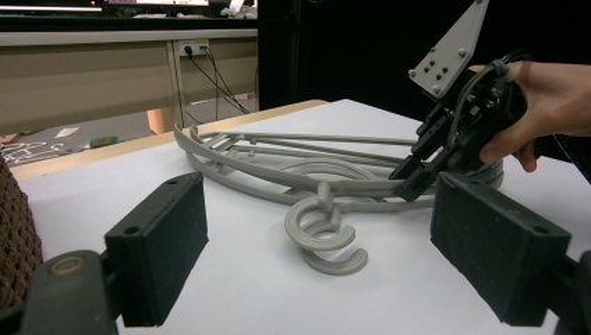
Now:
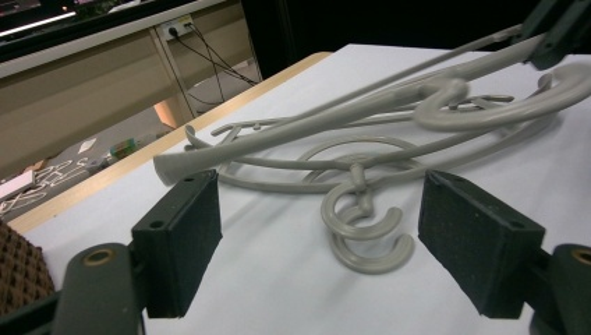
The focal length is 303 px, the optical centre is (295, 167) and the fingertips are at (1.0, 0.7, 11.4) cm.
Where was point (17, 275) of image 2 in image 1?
[4, 216]
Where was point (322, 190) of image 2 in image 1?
[292, 201]
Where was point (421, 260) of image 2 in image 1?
[373, 271]
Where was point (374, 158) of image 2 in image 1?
[341, 180]
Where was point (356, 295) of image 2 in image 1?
[320, 291]
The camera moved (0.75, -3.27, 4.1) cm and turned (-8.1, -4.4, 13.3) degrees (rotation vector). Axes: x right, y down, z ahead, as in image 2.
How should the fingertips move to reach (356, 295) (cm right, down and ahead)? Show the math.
Match in image 1: (320, 291)
Lens distortion: small
Corrected for the turn = (320, 291) rotated by (8.1, 4.4, -13.3) degrees = (364, 234)
Disparity in y = 234 - 295 = -61 px
Pixels from centre = 234 - 167 = 67 px
Depth = (focal length * move down - pixels from centre * move ahead) / disparity = (303 * (-3.27) - 67 * 4.1) / (-61) = (-990.81 - 274.7) / (-61) = -1265.51 / (-61) = 20.7 cm
Right of the camera = (x - centre x) * depth / focal length = (356 - 295) * 20.7 / 303 = 4.2 cm
Down from the camera = (y - centre y) * depth / focal length = (295 - 167) * 20.7 / 303 = 8.7 cm
Offset = (right, down, depth) - fingertips = (4.2, 8.7, 20.7) - (1.0, 0.7, 11.4) = (3.2, 8.0, 9.3) cm
Between the fingers? no
